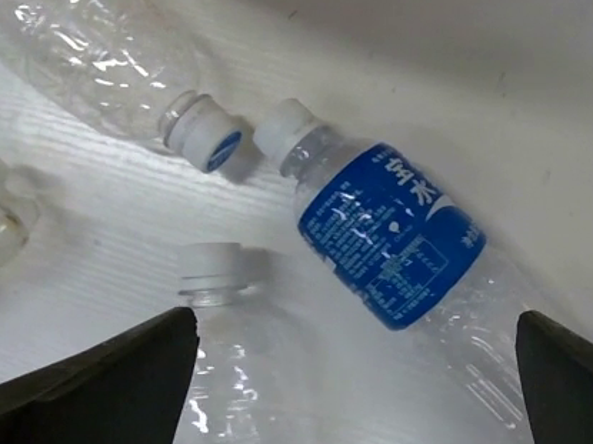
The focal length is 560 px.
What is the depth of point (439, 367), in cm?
30.1
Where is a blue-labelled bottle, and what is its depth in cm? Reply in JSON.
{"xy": [393, 236], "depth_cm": 23.4}
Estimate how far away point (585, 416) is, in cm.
10.0
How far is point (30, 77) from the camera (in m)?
0.264
